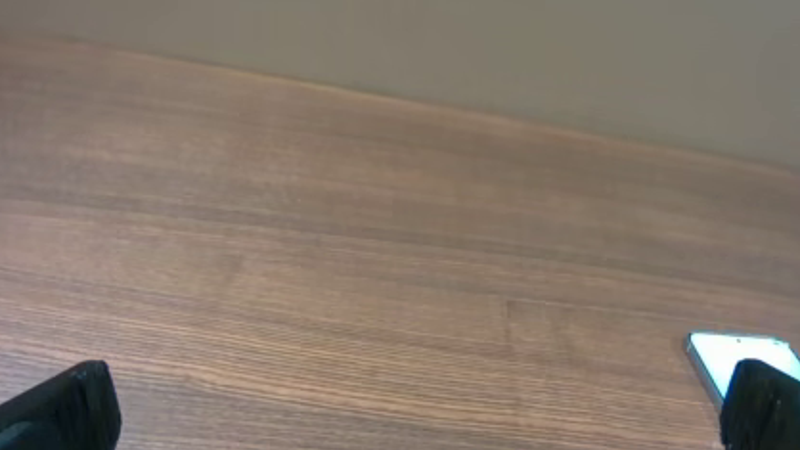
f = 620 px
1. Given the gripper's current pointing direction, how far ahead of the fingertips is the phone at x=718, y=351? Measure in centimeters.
21.8 centimeters.
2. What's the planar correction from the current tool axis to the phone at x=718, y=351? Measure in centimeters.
Right: 17.8 centimeters; down: 18.8 centimeters.
